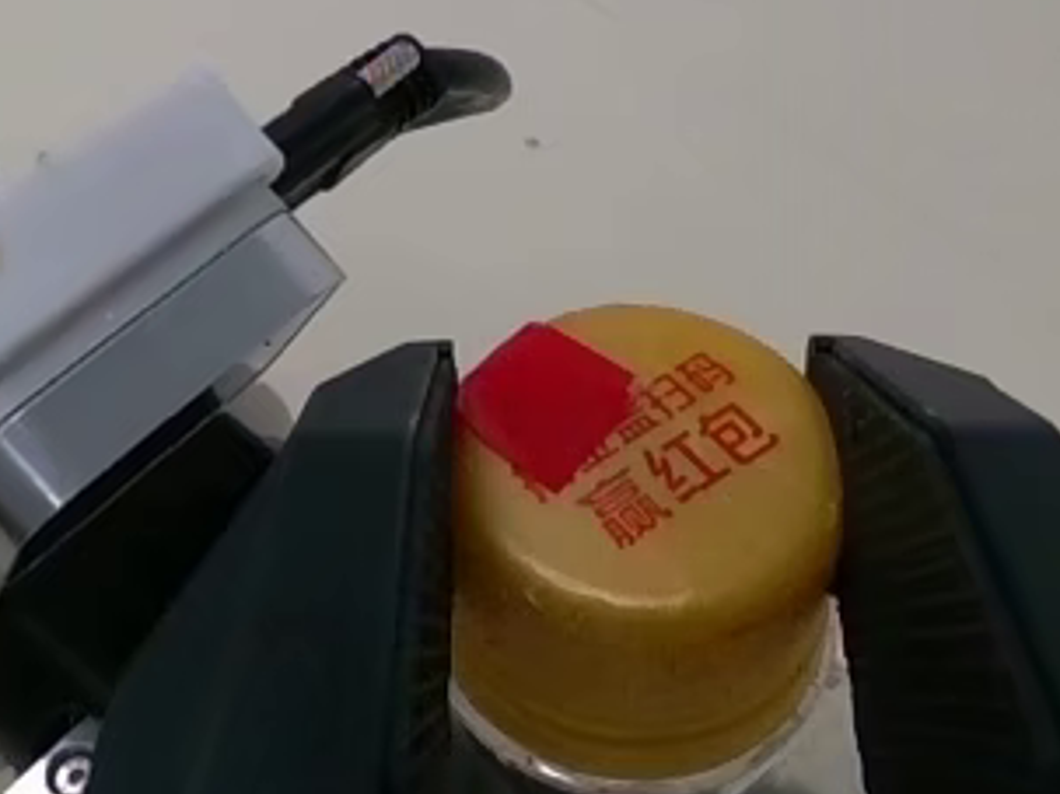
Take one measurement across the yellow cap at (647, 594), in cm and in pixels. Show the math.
Real size ~ 3.2 cm
Edge pixels: (647, 309), (647, 778)
Size in pixels = 778 - 309 = 469 px
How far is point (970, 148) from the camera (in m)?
0.421
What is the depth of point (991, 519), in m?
0.071
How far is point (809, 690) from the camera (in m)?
0.096
